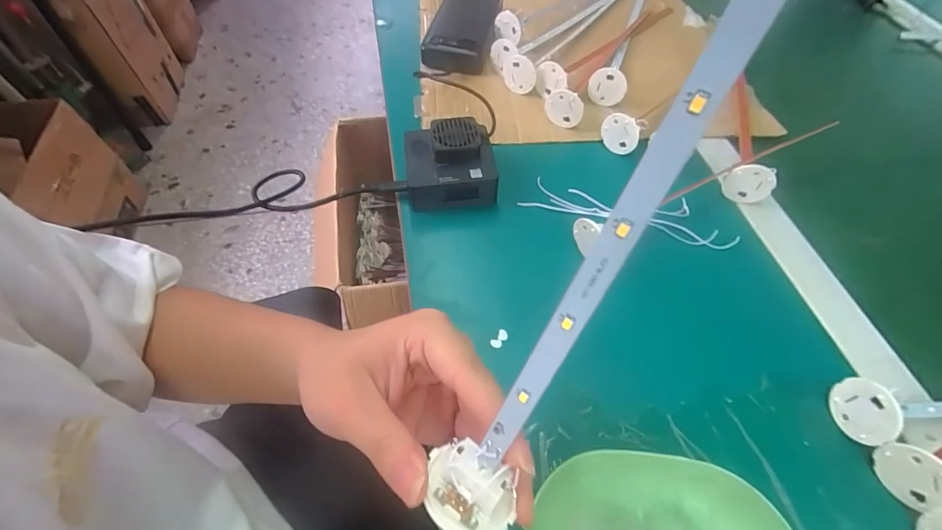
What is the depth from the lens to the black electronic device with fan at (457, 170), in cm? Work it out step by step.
Opposite edges: (452, 117), (452, 208)
Actual size across the line of sight ~ 7.9 cm
Size in the image = 208 - 117 = 91 px
Focal length ~ 420 px
Depth = focal length * actual size / size in the image = 420 * 7.9 / 91 = 36.5 cm
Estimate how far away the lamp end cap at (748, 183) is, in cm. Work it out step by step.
Opposite edges: (720, 183), (777, 183)
Actual size across the line of sight ~ 5.0 cm
Size in the image = 777 - 720 = 57 px
Depth = focal length * actual size / size in the image = 420 * 5.0 / 57 = 36.8 cm
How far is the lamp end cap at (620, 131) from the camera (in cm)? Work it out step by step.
Opposite edges: (620, 112), (620, 155)
Actual size across the line of sight ~ 4.0 cm
Size in the image = 155 - 112 = 43 px
Depth = focal length * actual size / size in the image = 420 * 4.0 / 43 = 39.1 cm
